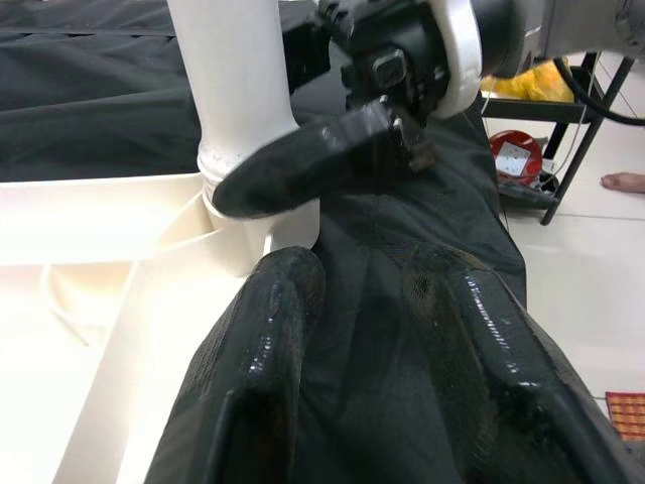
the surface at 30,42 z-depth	38 centimeters
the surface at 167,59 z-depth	37 centimeters
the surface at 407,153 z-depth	14 centimeters
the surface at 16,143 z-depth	28 centimeters
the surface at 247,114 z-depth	15 centimeters
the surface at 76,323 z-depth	18 centimeters
